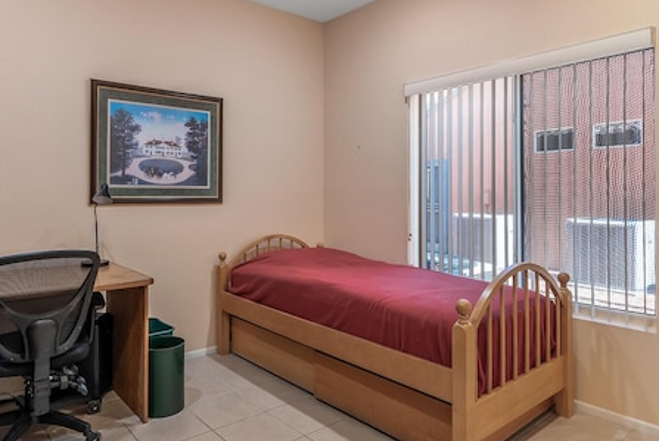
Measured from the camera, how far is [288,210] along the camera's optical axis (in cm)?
405

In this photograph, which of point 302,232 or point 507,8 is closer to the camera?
point 507,8

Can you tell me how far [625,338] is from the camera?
2650 mm

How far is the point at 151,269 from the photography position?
3236 millimetres

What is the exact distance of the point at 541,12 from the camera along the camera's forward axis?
2.83m

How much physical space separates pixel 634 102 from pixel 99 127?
3.10 meters

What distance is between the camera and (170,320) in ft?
11.0

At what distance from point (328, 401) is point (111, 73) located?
8.17 ft

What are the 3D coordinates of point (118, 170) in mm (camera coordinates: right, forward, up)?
(-1410, 3013, 336)

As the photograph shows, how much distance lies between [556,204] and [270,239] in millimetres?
2126

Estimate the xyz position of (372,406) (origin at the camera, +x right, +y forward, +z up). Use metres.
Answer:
(0.21, 2.52, -0.96)

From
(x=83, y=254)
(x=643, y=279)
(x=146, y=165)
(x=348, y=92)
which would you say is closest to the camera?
(x=83, y=254)

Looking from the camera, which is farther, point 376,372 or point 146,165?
point 146,165

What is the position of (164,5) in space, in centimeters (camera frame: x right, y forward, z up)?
(-119, 319, 154)

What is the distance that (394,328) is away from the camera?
235 cm

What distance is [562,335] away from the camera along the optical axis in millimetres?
2725

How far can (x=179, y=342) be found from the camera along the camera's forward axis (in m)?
2.71

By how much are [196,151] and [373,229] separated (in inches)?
60.9

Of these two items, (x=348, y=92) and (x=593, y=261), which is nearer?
(x=593, y=261)

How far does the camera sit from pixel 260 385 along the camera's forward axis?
3.06m

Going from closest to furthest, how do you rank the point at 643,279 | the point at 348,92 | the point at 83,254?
the point at 83,254, the point at 643,279, the point at 348,92

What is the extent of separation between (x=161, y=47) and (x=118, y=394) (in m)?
2.31

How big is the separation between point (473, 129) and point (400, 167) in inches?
26.1
